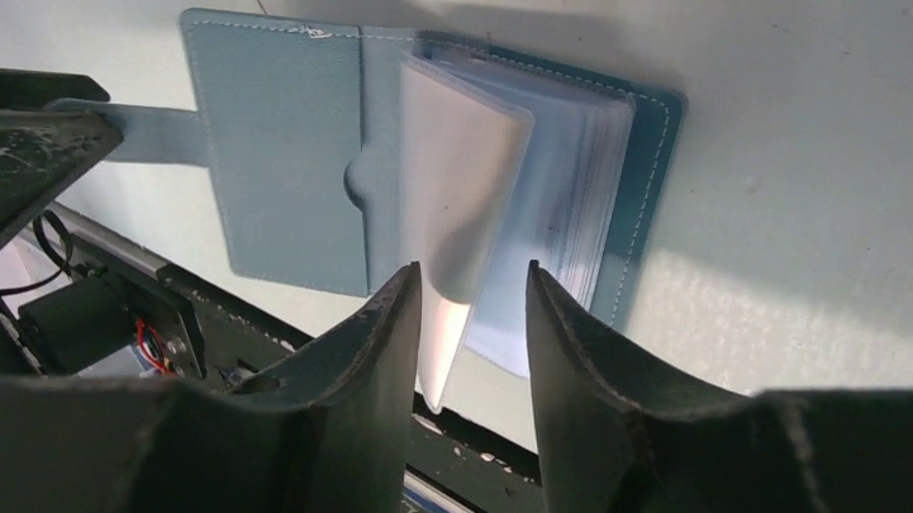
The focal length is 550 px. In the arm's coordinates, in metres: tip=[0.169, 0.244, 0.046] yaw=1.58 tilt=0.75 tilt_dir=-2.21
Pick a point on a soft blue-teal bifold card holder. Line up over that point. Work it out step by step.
Soft blue-teal bifold card holder: pixel (341, 108)
Going straight down, the gripper lands at: (472, 278)
Error right in the image: about -0.061 m
Error up in the image: about 0.035 m
Image right, in the arm's axes = (cos(yaw), sin(yaw)) = (cos(1.58), sin(1.58)) = (-0.009, 1.000)
Image up, in the arm's axes = (-sin(yaw), cos(yaw)) = (-1.000, -0.009)
Move = error right * image right + error up * image up = -0.061 * (-0.009, 1.000) + 0.035 * (-1.000, -0.009) = (-0.034, -0.061) m
New position = tip + move = (0.169, 0.244) + (-0.034, -0.061) = (0.135, 0.183) m
Distance to move = sqrt((-0.034)^2 + (-0.061)^2) = 0.070 m
Lined up to begin with (within 0.02 m)? 0.070 >= 0.02, so no
